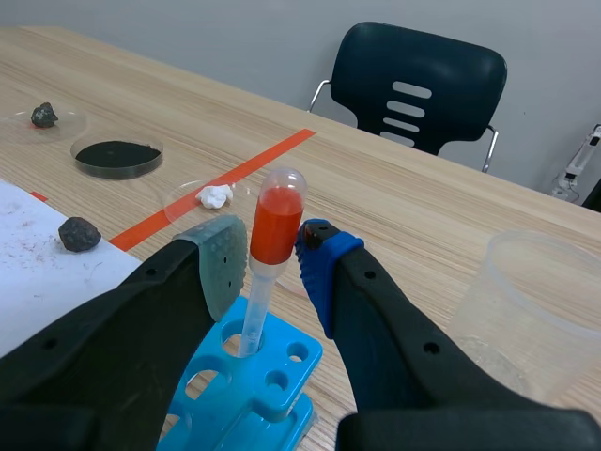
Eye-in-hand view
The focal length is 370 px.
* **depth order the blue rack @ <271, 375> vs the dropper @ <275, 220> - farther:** the blue rack
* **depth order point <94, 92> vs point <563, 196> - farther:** point <563, 196>
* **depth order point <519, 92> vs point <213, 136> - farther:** point <519, 92>
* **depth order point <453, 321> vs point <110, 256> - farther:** point <110, 256>
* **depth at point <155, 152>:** 40.8 cm
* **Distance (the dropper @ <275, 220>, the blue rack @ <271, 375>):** 8.1 cm
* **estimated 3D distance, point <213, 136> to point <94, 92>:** 20.9 cm
